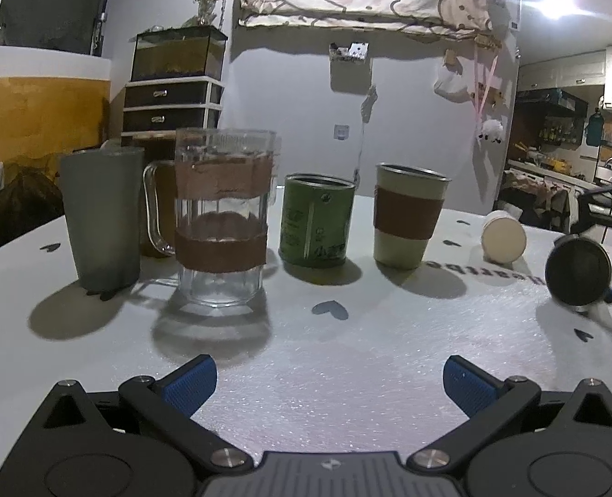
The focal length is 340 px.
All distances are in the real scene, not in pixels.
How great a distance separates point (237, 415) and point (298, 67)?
4.199 ft

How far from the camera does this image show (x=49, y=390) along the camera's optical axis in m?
0.146

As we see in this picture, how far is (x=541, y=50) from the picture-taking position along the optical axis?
206.2 centimetres

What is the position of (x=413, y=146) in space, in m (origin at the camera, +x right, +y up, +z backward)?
(0.406, 0.400, -1.237)

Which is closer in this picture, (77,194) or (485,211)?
(77,194)

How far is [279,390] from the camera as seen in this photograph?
7.10 inches

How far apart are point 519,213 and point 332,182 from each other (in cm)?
127.5

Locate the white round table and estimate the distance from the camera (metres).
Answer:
(377, 356), 0.215 metres

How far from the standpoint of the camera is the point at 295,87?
3.958 ft

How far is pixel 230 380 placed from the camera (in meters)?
0.183

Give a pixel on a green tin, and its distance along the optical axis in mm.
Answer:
(317, 221), 331 mm

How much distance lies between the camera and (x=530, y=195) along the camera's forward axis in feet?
4.242

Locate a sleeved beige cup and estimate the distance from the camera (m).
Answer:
[409,216], 0.338 m

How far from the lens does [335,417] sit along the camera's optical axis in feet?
0.537

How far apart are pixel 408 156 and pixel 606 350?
1.129 meters

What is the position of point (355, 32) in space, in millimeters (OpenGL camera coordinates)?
(169, 824, -1107)

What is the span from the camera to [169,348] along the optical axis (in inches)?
7.96

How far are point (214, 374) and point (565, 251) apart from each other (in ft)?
1.222

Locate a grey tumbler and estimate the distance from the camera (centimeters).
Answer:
(103, 218), 23.8 centimeters

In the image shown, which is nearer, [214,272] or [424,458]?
[424,458]

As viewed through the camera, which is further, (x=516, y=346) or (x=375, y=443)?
(x=516, y=346)
